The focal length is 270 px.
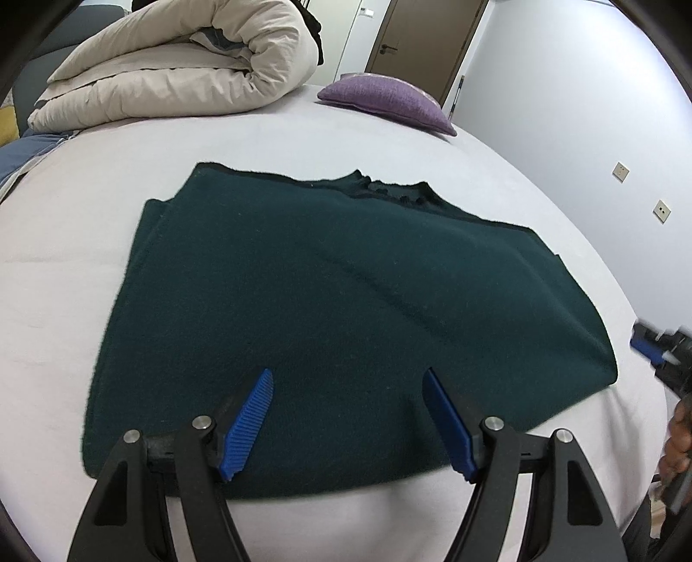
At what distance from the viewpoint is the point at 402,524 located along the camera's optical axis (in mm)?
91

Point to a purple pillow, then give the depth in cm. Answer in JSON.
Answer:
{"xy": [385, 101], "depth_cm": 59.0}

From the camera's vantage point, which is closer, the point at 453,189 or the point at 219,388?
the point at 219,388

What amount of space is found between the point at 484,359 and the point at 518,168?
192.3cm

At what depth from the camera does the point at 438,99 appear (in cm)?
200.2

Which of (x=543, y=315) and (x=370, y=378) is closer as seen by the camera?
(x=370, y=378)

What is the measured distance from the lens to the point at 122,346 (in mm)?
103

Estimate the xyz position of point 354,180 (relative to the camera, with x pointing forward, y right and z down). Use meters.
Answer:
(0.280, 0.010, -0.135)

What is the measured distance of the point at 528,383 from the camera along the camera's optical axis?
15.9 centimetres

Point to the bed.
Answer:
(65, 267)

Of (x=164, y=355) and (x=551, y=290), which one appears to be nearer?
(x=164, y=355)

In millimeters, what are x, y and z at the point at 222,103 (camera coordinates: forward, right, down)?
(368, -242, -383)

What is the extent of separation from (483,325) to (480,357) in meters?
0.03

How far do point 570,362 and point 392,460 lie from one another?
21.2 cm

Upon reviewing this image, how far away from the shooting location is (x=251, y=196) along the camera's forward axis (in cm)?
20.6

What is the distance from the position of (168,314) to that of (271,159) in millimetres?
247

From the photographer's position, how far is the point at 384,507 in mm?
97

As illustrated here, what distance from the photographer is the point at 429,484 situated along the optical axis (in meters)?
0.11

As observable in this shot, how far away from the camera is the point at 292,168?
282 mm

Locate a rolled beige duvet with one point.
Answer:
(173,69)

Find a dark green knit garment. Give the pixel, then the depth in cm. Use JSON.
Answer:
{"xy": [346, 311], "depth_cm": 15.7}
